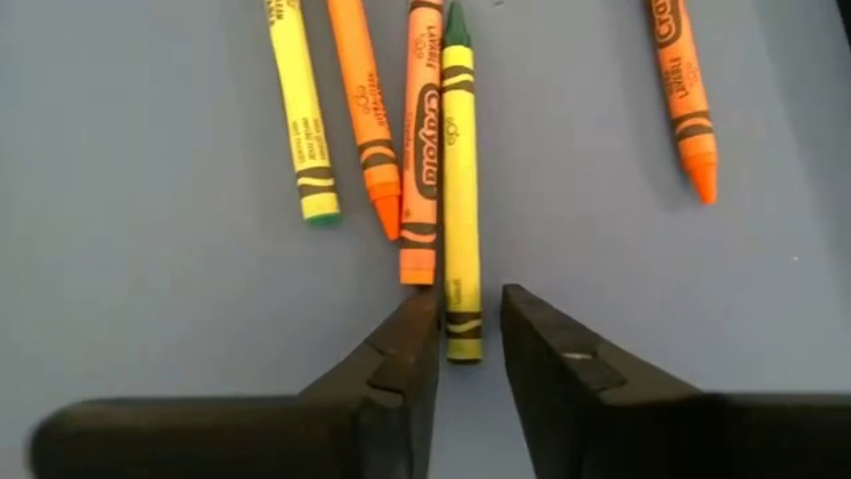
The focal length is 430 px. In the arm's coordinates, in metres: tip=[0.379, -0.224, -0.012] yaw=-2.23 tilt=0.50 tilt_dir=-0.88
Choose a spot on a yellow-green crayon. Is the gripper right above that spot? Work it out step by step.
Yellow-green crayon: pixel (458, 186)
Where the gripper would land: (465, 310)
Error right in the picture ≈ -0.005 m
Error up in the picture ≈ 0.028 m
Picture right, in the arm's axes = (cos(yaw), sin(yaw)) = (cos(-2.23), sin(-2.23)) = (-0.612, -0.790)
Picture up, in the arm's axes = (-sin(yaw), cos(yaw)) = (0.790, -0.612)
Move = error right * picture right + error up * picture up = -0.005 * (-0.612, -0.790) + 0.028 * (0.790, -0.612) = (0.025, -0.013) m
New position = tip + move = (0.379, -0.224) + (0.025, -0.013) = (0.404, -0.237) m
Distance to move = sqrt(0.025^2 + (-0.013)^2) = 0.028 m
Lined up (within 0.02 m)? 0.028 >= 0.02, so no
